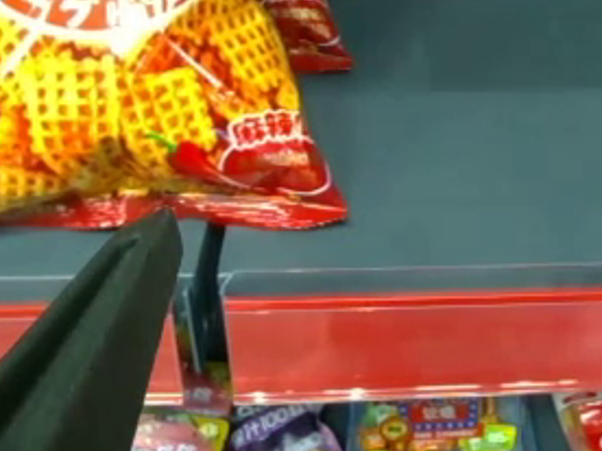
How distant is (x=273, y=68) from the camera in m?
0.28

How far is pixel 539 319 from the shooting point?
0.24 m

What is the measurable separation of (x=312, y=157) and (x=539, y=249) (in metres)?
0.09

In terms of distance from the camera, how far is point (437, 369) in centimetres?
25.5

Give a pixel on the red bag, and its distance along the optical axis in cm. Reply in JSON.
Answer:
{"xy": [125, 40], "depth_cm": 25.4}

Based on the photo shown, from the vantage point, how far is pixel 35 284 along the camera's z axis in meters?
0.28

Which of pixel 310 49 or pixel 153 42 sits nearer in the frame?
pixel 153 42

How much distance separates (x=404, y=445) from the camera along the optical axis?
634mm

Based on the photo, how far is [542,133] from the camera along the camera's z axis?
31.4 cm

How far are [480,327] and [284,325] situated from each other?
6.9cm

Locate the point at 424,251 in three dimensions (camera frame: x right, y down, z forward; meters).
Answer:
(0.046, 0.010, 0.262)

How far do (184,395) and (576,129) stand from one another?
0.667ft

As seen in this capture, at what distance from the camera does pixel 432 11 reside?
0.41 m

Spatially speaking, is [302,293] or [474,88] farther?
[474,88]

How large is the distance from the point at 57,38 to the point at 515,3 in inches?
10.44

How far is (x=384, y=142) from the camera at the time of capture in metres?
0.32

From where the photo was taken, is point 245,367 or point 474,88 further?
point 474,88

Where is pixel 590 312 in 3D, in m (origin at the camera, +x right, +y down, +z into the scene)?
(0.102, 0.031, 0.240)

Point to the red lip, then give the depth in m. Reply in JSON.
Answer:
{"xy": [452, 332], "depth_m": 0.249}
